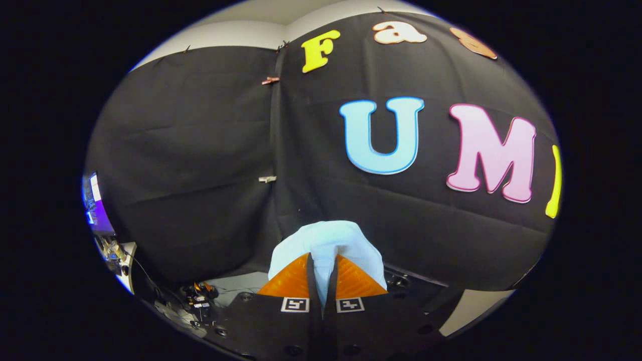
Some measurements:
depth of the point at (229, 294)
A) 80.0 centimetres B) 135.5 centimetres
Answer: A) 80.0 centimetres
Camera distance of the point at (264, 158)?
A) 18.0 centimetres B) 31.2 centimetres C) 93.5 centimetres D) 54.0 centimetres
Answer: C) 93.5 centimetres
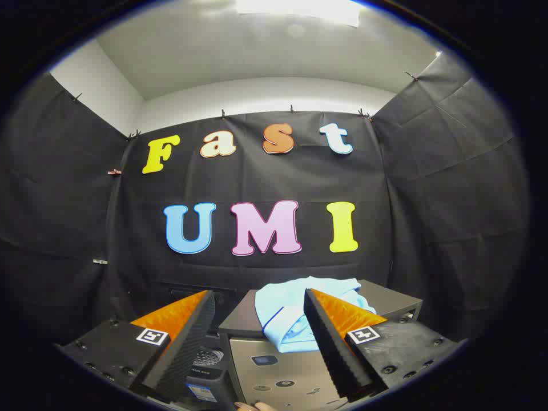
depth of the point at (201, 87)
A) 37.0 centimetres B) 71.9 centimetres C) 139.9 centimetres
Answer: C) 139.9 centimetres
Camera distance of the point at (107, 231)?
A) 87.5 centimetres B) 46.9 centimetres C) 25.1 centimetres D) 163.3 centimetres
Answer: A) 87.5 centimetres
